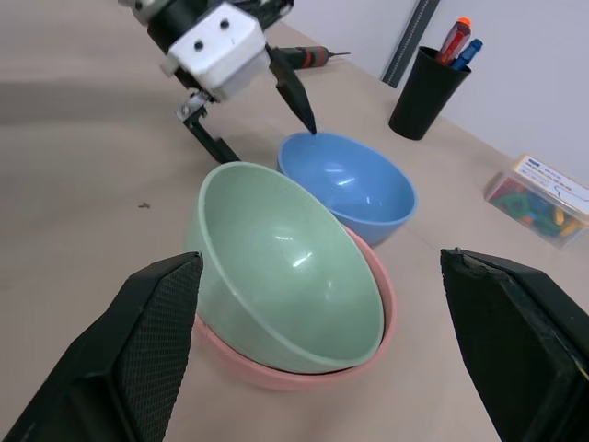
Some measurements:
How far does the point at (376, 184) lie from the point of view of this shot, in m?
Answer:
Approximately 0.381 m
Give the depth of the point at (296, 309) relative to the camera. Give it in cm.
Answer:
Approximately 25.0 cm
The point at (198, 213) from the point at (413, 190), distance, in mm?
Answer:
Approximately 233 mm
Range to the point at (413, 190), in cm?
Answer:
Approximately 34.4 cm
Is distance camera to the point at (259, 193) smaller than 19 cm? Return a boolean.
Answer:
False
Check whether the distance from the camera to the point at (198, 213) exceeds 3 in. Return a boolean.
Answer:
True
